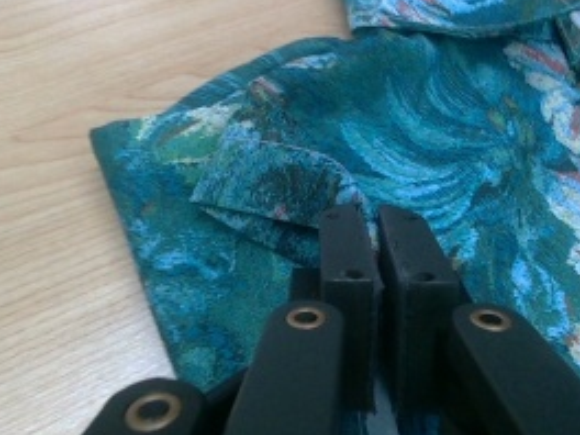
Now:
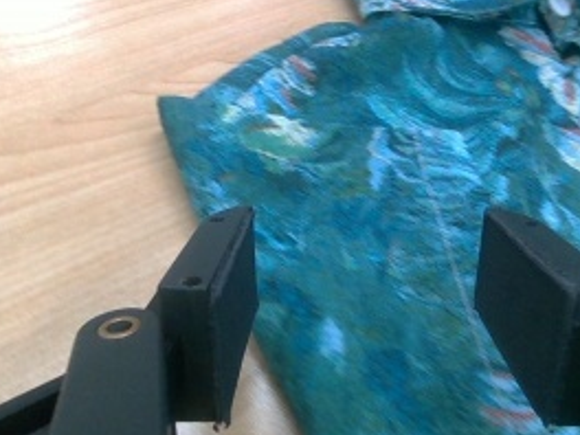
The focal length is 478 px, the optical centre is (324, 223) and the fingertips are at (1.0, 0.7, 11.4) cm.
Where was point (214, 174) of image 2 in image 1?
[135, 210]
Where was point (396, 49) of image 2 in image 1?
[378, 71]
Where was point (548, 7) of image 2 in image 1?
[566, 20]
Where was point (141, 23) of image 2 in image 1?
[117, 27]
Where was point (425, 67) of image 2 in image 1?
[411, 90]
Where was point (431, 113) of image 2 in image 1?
[411, 144]
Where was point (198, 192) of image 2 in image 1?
[127, 232]
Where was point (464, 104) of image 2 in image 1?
[450, 135]
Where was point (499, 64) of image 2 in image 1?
[497, 90]
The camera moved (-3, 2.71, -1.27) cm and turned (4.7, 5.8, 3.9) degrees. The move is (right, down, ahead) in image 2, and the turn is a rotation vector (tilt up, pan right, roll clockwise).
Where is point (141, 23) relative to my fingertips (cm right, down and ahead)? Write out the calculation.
Match in image 1: (117, 27)
Lens distortion: small
With the camera's turn undone = (117, 27) rotated by (-4.7, -5.8, -3.9) degrees = (52, 79)
Shift in x = 52 - 141 = -89 px
Pixels from centre = 52 - 324 = -272 px
Depth = (focal length * move right - pixels from centre * move ahead) / shift = (478 * (-3) - (-272) * (-1.27)) / (-89) = (-1434 - 345.44) / (-89) = -1779.44 / (-89) = 20.0 cm
Right of the camera = (x - centre x) * depth / focal length = (141 - 324) * 20.0 / 478 = -7.7 cm
Down from the camera = (y - centre y) * depth / focal length = (23 - 223) * 20.0 / 478 = -8.4 cm
Offset = (right, down, depth) - fingertips = (-7.7, -8.4, 20.0) - (1.0, 0.7, 11.4) = (-8.7, -9.1, 8.6) cm
Between the fingers? no
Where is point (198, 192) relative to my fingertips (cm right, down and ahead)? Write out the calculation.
Match in image 1: (127, 232)
Lens distortion: small
With the camera's turn undone = (127, 232) rotated by (-4.7, -5.8, -3.9) degrees = (69, 289)
Shift in x = 69 - 198 = -129 px
Pixels from centre = 69 - 324 = -255 px
Depth = (focal length * move right - pixels from centre * move ahead) / shift = (478 * (-3) - (-255) * (-1.27)) / (-129) = (-1434 - 323.85) / (-129) = -1757.85 / (-129) = 13.6 cm
Right of the camera = (x - centre x) * depth / focal length = (198 - 324) * 13.6 / 478 = -3.6 cm
Down from the camera = (y - centre y) * depth / focal length = (192 - 223) * 13.6 / 478 = -0.9 cm
Offset = (right, down, depth) - fingertips = (-3.6, -0.9, 13.6) - (1.0, 0.7, 11.4) = (-4.6, -1.6, 2.2) cm
Between the fingers? no
